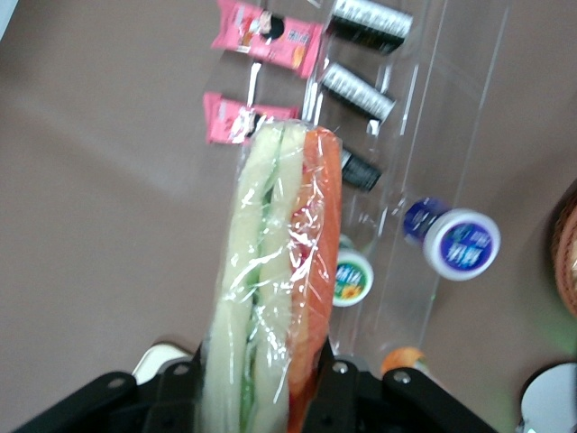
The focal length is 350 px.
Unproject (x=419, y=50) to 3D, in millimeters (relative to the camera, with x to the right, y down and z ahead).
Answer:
(169, -222, 458)

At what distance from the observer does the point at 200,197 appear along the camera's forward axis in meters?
0.501

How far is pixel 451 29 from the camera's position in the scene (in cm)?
45.2

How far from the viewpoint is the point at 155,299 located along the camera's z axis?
1.767 feet

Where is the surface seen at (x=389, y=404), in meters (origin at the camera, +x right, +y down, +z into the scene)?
(0.027, 0.053, 0.097)

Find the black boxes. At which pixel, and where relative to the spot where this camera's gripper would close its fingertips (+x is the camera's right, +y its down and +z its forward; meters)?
(360, 92), offset (0.075, -0.174, 0.180)

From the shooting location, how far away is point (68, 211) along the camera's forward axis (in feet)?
1.650

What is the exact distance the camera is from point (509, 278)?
21.26 inches

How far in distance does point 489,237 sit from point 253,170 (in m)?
0.220

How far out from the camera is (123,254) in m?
0.520

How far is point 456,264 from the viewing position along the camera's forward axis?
283 mm

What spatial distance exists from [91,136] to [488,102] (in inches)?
21.71

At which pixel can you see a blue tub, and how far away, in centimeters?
[453,241], 27.8 centimeters

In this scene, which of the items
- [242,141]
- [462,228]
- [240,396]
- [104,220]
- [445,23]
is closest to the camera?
[240,396]

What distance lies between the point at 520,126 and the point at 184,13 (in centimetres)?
48.1

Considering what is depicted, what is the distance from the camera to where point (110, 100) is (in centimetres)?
46.8

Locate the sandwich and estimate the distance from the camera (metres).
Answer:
(279, 289), 0.131 metres

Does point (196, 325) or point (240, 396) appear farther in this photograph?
point (196, 325)

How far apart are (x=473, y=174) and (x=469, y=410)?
1.572 feet

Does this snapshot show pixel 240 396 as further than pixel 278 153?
No
